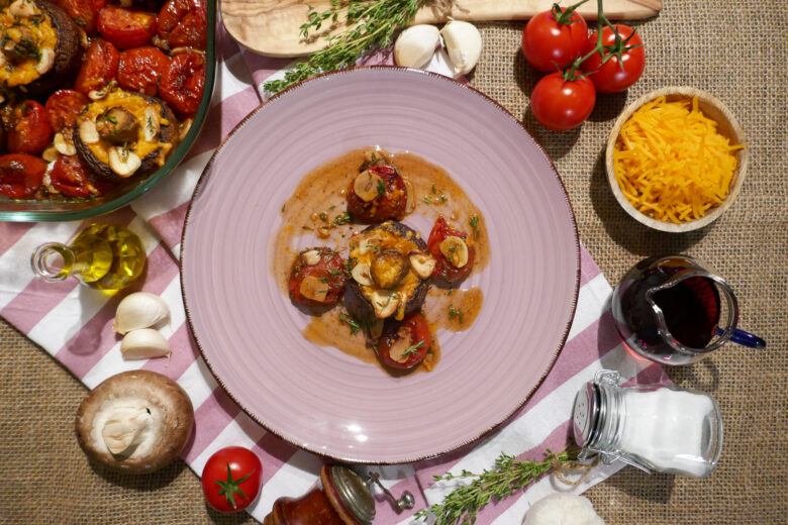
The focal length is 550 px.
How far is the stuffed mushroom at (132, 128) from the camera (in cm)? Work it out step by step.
Edge pixels: (72, 134), (179, 134)
Actual size ≈ 7.2 cm
Size in the image = 179 − 72 = 107 px
Distance from the camera = focal length × actual size ÷ size in the image = 550 × 7.2 ÷ 107 = 37.0 cm
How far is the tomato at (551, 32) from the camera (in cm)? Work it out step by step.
Edge pixels: (554, 3), (554, 71)
Actual size ≈ 4.6 cm
Size in the image = 71 − 3 = 68 px
Distance from the camera = focal length × actual size ÷ size in the image = 550 × 4.6 ÷ 68 = 37.2 cm
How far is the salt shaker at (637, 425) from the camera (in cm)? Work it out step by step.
Edge pixels: (571, 411), (723, 439)
Actual size ≈ 10.3 cm
Size in the image = √((723 − 571)² + (439 − 411)²) = 155 px
Distance from the camera = focal length × actual size ÷ size in the image = 550 × 10.3 ÷ 155 = 36.5 cm
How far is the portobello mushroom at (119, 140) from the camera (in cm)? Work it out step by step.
Edge pixels: (72, 133), (179, 133)
Actual size ≈ 7.2 cm
Size in the image = 179 − 72 = 107 px
Distance from the camera = focal length × actual size ÷ size in the image = 550 × 7.2 ÷ 107 = 37.0 cm
